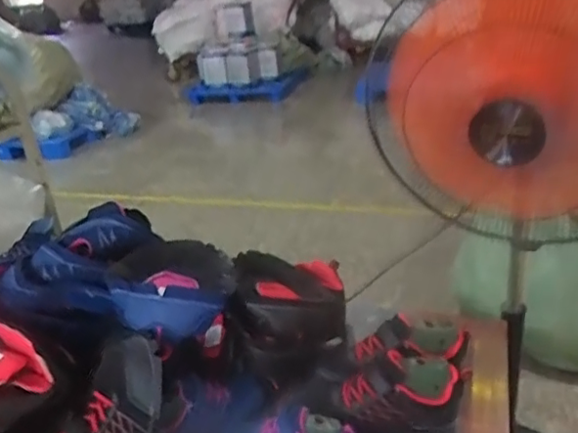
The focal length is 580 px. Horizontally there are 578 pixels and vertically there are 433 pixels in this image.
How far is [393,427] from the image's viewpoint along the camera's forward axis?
2.223ft

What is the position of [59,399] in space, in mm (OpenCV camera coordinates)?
(-277, 221, 688)

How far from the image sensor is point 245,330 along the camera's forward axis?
761 mm

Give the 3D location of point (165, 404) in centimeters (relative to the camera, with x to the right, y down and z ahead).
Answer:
(-14.1, 21.5, 65.7)

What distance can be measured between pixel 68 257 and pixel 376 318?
46.2 centimetres

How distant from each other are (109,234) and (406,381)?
45.7 centimetres

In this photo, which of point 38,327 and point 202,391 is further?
point 38,327

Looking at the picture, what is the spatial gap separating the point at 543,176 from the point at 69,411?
860 millimetres

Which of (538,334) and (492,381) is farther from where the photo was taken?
(538,334)

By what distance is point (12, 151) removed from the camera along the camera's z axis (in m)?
1.172

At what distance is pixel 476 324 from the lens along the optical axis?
0.854 meters

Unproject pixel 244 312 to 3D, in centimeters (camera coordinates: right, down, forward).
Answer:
(-5.8, 12.7, 76.3)

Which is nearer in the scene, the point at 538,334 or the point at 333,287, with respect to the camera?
the point at 333,287

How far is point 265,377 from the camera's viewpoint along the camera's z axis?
75.9 centimetres

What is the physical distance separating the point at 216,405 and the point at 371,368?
192 millimetres

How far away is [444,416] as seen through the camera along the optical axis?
2.298 feet

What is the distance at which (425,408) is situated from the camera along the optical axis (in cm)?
68.3

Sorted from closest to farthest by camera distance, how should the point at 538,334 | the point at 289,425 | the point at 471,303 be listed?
the point at 289,425
the point at 538,334
the point at 471,303

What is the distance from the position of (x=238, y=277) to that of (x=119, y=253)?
17.8 cm

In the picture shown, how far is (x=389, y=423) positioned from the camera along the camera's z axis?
2.219 ft

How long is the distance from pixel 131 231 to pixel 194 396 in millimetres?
272

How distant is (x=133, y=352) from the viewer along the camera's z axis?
0.689 meters

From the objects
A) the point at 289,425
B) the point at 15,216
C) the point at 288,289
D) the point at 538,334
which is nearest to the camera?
the point at 289,425
